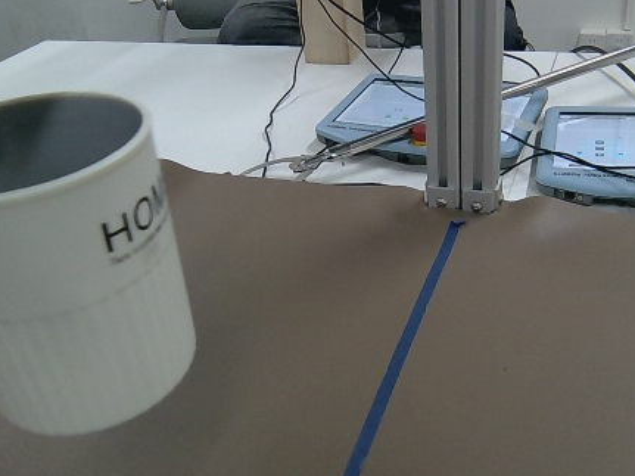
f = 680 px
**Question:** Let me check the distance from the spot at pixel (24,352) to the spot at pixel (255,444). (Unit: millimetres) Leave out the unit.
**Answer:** 217

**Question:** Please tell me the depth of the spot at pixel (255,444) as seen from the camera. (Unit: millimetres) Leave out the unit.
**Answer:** 437

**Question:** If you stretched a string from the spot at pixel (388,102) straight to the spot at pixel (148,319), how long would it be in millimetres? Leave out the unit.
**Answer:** 836

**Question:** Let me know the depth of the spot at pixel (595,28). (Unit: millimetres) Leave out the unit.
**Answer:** 2299

